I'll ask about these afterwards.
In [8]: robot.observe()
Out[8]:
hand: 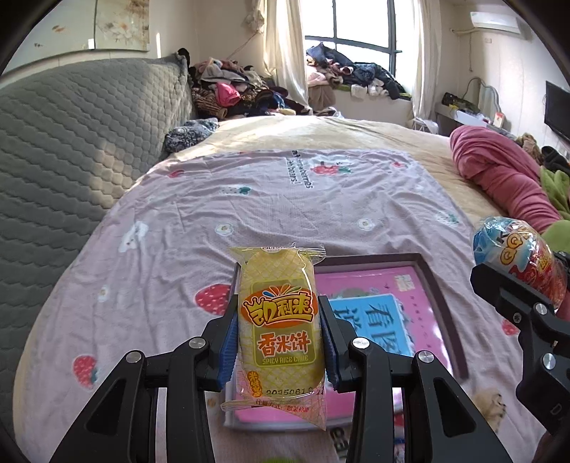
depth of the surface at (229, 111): 1345 mm
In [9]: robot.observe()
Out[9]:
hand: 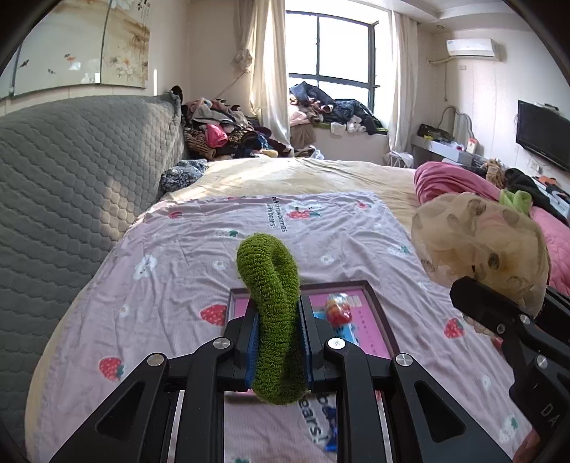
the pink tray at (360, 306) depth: 442 mm
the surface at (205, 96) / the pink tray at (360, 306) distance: 2593 mm
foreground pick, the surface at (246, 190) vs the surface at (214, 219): The surface at (214, 219)
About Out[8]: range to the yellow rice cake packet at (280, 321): 97 mm
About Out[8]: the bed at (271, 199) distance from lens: 476 mm
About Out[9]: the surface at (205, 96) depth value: 1977 mm
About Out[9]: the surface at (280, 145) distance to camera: 2043 mm
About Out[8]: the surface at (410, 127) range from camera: 2143 mm
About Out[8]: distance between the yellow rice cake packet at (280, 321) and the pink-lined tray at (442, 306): 292 mm
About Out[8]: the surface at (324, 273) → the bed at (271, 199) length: 219 mm
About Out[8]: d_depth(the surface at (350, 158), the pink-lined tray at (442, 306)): 415 mm
